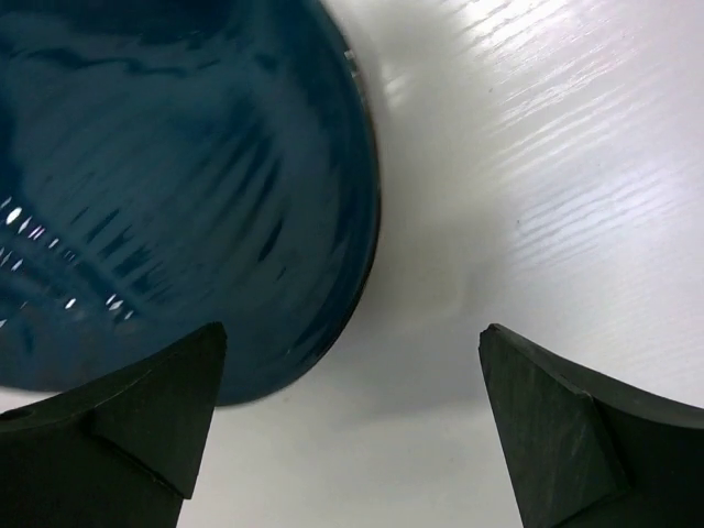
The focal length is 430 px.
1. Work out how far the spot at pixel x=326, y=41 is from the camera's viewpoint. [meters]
0.133m.
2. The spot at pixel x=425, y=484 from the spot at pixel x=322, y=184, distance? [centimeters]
16.0cm.
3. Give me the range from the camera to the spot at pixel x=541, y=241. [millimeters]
156mm.
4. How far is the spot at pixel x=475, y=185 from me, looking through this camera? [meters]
0.150m.
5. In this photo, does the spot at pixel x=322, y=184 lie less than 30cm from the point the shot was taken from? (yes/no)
Yes.
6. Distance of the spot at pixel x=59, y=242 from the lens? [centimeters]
16.7cm.
